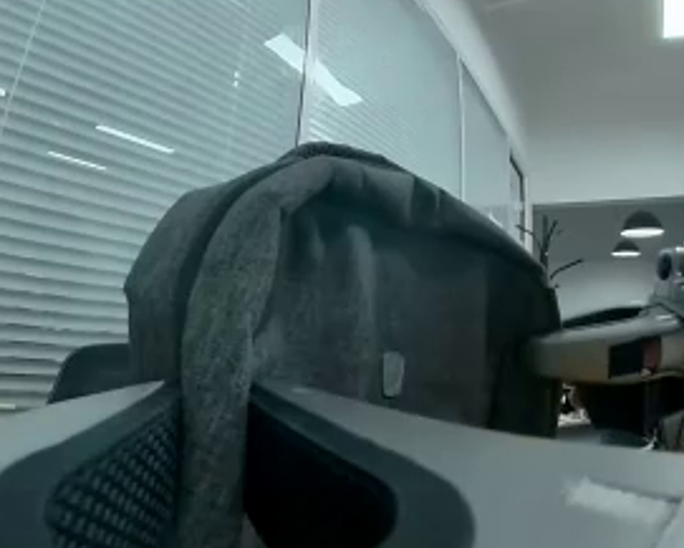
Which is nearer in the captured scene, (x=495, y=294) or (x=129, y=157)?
(x=495, y=294)

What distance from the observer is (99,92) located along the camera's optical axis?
16.45 inches

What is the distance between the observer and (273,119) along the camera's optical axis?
72.3cm

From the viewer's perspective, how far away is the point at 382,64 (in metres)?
1.10

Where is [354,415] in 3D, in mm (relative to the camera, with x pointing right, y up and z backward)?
(4, -32, -91)

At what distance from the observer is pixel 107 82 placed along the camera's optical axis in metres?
0.42

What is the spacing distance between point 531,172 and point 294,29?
3.29 m

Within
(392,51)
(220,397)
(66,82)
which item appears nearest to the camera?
(220,397)

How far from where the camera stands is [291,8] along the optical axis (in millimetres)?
750

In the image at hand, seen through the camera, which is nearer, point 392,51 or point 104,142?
point 104,142

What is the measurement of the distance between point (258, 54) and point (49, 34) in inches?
16.71

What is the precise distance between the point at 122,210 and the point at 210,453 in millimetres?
494

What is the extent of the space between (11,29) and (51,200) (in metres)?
0.25

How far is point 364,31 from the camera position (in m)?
1.01

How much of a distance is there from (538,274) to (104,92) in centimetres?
54.7

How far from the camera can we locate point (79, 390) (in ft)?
1.14

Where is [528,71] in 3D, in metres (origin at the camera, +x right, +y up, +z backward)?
(1.712, 1.624, -3.104)

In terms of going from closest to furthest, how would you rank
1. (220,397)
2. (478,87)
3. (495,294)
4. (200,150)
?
(220,397)
(495,294)
(200,150)
(478,87)

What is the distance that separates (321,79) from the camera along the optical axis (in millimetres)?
841

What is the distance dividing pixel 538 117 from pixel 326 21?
3209mm

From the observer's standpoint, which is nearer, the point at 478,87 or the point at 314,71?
the point at 314,71

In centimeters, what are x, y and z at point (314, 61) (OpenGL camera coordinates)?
(-3.9, 48.6, -81.1)

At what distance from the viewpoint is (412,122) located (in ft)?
4.17
